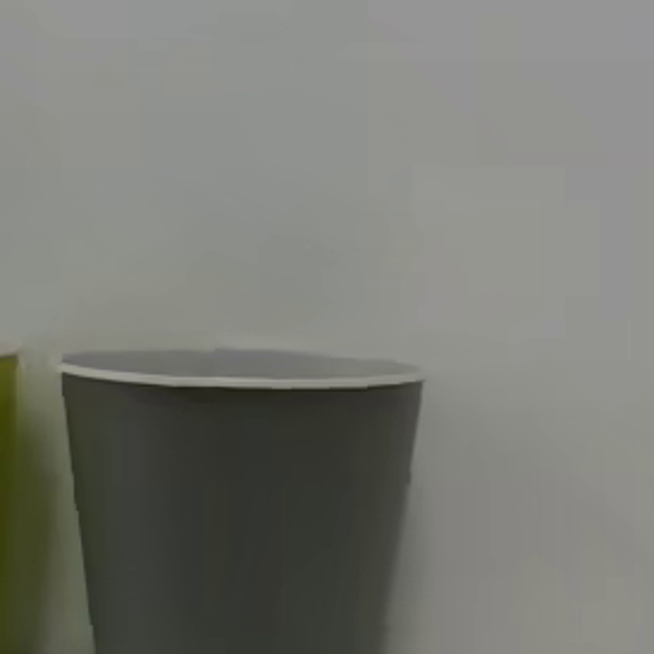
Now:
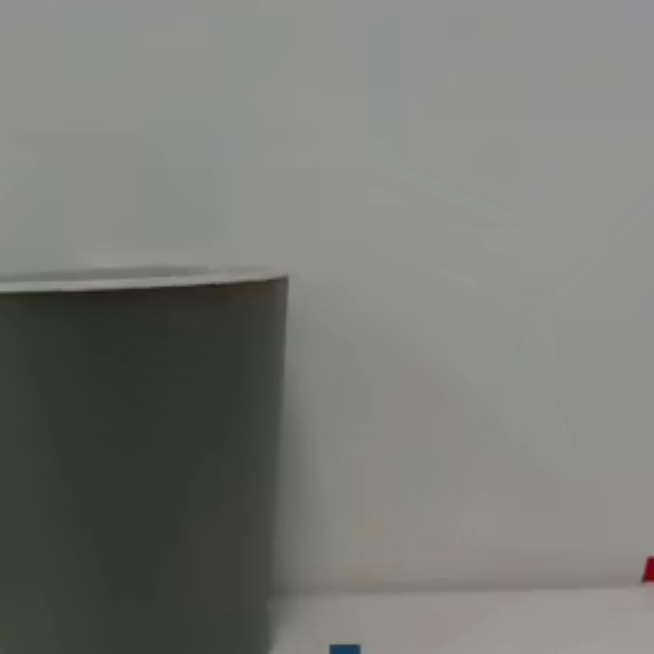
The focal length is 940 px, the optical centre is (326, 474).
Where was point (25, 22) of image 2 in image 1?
[178, 113]
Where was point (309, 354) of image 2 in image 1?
[428, 447]
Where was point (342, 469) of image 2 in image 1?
[453, 563]
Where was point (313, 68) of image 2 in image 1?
[455, 167]
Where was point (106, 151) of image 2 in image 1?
[245, 238]
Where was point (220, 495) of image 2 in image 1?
[334, 592]
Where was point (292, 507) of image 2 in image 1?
[399, 598]
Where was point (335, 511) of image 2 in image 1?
[443, 606]
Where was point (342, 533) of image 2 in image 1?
[448, 628]
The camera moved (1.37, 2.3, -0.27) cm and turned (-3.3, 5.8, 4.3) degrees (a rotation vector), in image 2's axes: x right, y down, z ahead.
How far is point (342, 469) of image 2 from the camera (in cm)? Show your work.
Same point in image 1: (453, 563)
Lens distortion: small
Corrected for the turn = (453, 563) rotated by (3.3, -5.8, -4.3) degrees = (361, 502)
Disparity in y = 502 - 469 = 33 px
Pixels from centre = 502 - 474 = 28 px
Depth = (focal length × move down - pixels from centre × move ahead) / disparity = (940 × 2.3 - 28 × (-0.27)) / 33 = (2162 - (-7.56)) / 33 = 2169.56 / 33 = 65.7 cm
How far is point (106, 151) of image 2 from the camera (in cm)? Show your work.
Same point in image 1: (245, 238)
Lens distortion: small
Corrected for the turn = (245, 238) rotated by (3.3, -5.8, -4.3) degrees = (126, 186)
Disparity in y = 186 - 151 = 35 px
Pixels from centre = 186 - 474 = -288 px
Depth = (focal length × move down - pixels from centre × move ahead) / disparity = (940 × 2.3 - (-288) × (-0.27)) / 35 = (2162 - 77.76) / 35 = 2084.24 / 35 = 59.5 cm
